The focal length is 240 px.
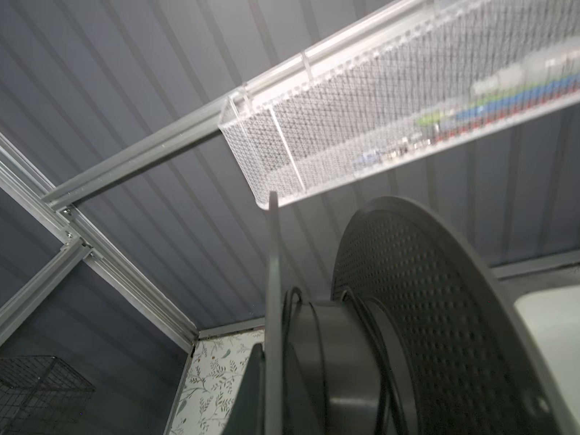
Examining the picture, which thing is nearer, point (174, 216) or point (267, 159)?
point (267, 159)

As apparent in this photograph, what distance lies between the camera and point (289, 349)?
89 millimetres

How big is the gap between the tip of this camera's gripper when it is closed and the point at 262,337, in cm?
54.1

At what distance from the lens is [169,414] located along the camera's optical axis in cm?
57.2

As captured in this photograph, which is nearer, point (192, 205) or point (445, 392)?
point (445, 392)

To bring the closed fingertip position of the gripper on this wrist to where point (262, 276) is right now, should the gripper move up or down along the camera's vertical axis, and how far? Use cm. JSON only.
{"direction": "down", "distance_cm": 7.8}

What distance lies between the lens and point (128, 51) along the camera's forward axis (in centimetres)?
31.9

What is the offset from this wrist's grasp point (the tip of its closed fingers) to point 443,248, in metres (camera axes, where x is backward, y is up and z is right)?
(-0.002, 0.040, 0.065)

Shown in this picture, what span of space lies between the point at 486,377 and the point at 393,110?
0.704ft

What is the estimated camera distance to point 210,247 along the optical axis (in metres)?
0.52

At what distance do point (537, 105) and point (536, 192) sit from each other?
0.906 ft

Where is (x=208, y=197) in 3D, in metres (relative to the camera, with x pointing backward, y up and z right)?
(-0.447, 0.035, -0.154)

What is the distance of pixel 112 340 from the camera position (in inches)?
19.61

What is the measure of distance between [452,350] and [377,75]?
205mm

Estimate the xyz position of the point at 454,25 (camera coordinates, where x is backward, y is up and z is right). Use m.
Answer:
(-0.199, 0.139, 0.125)

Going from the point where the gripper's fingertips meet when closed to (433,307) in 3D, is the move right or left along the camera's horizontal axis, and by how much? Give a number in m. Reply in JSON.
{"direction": "right", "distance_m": 0.062}

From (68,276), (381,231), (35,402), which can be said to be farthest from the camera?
(68,276)

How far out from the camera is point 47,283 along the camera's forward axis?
0.40 metres

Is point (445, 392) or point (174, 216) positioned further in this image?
point (174, 216)

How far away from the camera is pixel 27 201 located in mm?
412

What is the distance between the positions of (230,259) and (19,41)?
46.0 centimetres

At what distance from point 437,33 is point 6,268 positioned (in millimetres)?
647

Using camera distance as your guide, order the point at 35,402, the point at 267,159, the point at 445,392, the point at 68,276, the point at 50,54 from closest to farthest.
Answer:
the point at 445,392 → the point at 267,159 → the point at 50,54 → the point at 35,402 → the point at 68,276

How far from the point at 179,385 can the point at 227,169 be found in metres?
0.52

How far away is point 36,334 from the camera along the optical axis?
0.38 m

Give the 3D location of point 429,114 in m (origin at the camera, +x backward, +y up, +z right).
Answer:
(-0.242, 0.091, 0.130)

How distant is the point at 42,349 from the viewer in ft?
1.26
